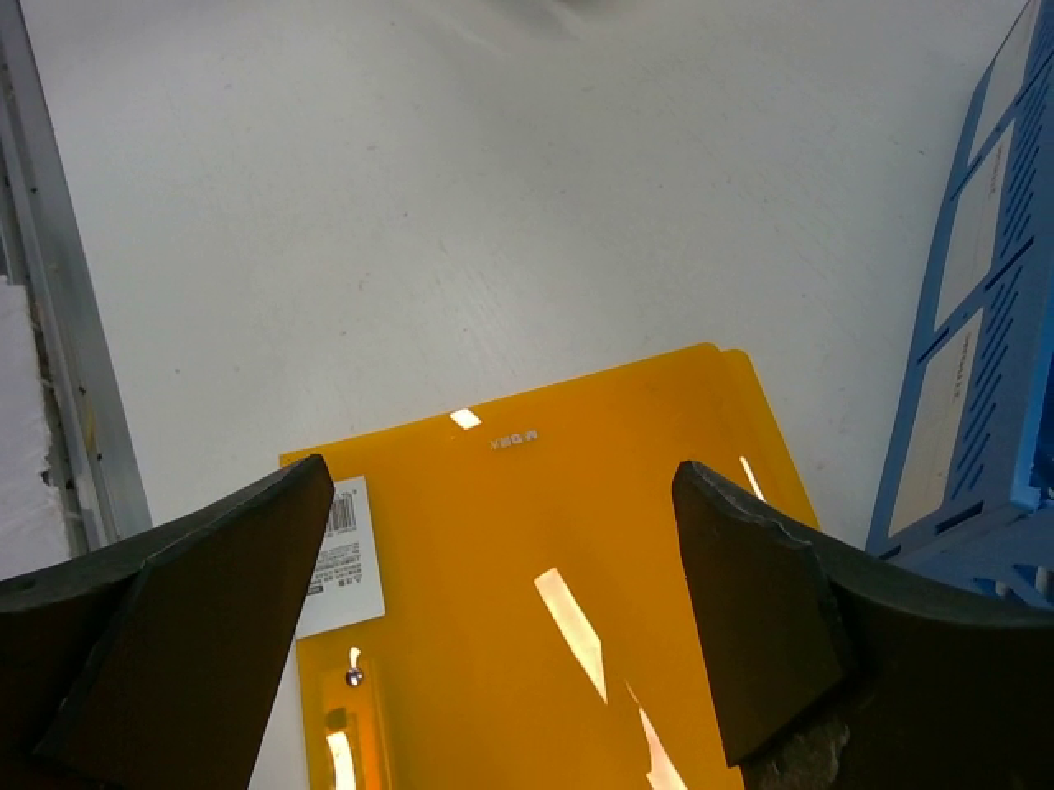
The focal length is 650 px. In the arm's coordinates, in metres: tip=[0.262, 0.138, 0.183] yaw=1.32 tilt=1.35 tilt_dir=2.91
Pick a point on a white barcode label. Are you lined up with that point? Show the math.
White barcode label: pixel (346, 596)
Spot straight below the gripper: (546, 597)
Offset right in the picture: about -0.092 m
Offset up in the picture: about 0.000 m
Picture right, in the arm's axes = (cos(yaw), sin(yaw)) = (cos(1.32), sin(1.32)) = (0.248, 0.969)
Picture up, in the arm's axes = (-sin(yaw), cos(yaw)) = (-0.969, 0.248)
Move = offset right * picture right + offset up * picture up = -0.092 * (0.248, 0.969) + 0.000 * (-0.969, 0.248) = (-0.023, -0.089) m
Goal = tip + move = (0.262, 0.138) + (-0.023, -0.089) = (0.239, 0.049) m
Distance to move = sqrt((-0.023)^2 + (-0.089)^2) = 0.092 m
Lined up (within 0.02 m)? 0.092 >= 0.02, so no
